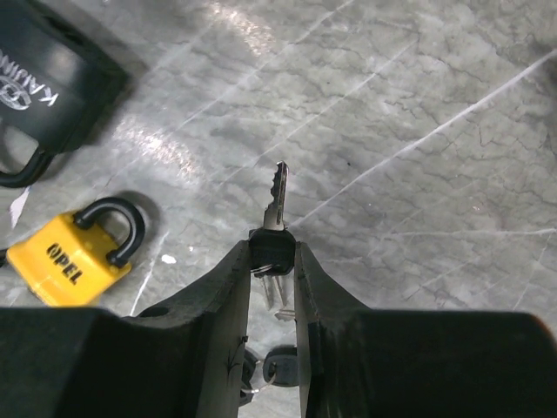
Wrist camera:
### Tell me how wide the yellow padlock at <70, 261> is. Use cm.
4.2 cm

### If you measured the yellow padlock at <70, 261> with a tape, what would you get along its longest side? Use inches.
2.5 in

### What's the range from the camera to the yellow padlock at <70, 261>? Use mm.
167 mm

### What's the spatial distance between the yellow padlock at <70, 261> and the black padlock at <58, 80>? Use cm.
8.5 cm

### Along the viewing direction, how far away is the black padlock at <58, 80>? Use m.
0.144 m

